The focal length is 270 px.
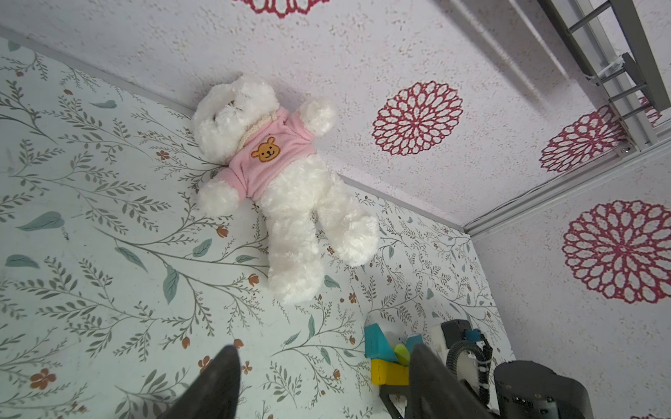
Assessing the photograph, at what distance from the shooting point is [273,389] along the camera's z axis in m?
0.318

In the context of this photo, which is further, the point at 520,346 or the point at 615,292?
the point at 520,346

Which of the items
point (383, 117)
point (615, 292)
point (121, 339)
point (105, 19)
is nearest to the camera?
point (121, 339)

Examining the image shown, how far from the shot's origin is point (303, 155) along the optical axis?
37.9 cm

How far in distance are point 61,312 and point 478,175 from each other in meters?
0.740

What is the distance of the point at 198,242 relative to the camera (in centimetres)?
33.9

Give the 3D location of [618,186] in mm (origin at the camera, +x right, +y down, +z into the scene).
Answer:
(623, -49, 620)

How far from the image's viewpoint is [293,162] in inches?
14.62

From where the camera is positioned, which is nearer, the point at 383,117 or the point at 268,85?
the point at 268,85

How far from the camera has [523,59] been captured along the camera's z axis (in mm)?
442

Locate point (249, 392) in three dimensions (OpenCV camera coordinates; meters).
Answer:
(-0.095, 0.187, 0.303)

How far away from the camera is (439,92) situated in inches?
18.69

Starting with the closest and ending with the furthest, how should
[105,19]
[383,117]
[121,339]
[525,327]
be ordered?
[121,339] < [105,19] < [383,117] < [525,327]

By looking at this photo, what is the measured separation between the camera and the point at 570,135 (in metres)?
0.583

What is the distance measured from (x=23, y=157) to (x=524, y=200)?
93.1 centimetres

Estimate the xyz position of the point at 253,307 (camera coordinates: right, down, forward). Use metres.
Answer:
(-0.104, 0.115, 0.345)

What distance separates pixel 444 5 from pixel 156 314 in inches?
19.63

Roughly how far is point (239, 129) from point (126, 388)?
27.8 centimetres

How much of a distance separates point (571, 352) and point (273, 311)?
0.687 meters

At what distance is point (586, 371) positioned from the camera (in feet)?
1.985

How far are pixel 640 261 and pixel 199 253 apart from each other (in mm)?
831

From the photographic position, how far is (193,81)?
41.4cm

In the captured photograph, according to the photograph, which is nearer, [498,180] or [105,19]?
[105,19]
